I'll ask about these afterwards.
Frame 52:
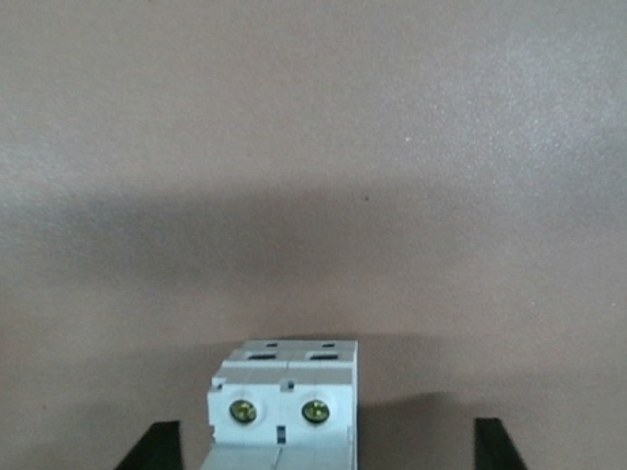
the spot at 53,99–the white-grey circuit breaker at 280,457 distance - 128 mm
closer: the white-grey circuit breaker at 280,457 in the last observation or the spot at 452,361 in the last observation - the white-grey circuit breaker at 280,457 in the last observation
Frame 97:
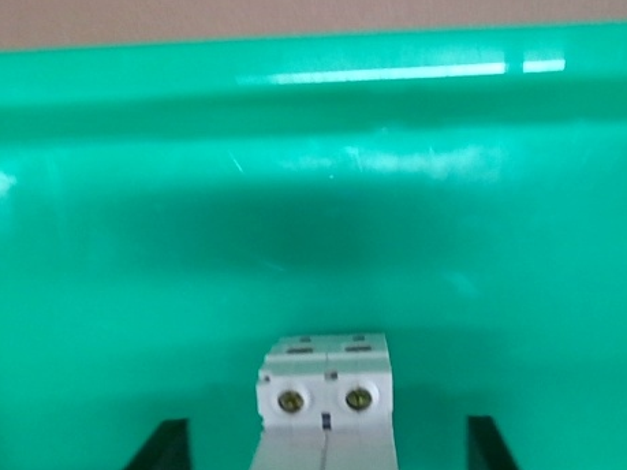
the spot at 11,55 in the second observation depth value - 143 mm
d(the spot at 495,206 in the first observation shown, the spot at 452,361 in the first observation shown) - 51 mm
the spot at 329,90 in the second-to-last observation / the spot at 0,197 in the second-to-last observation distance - 110 mm
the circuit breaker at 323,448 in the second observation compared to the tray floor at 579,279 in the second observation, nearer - the circuit breaker
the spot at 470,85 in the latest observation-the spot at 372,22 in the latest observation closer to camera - the spot at 470,85 in the latest observation
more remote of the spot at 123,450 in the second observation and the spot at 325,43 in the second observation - the spot at 123,450 in the second observation
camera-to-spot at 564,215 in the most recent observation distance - 169 mm
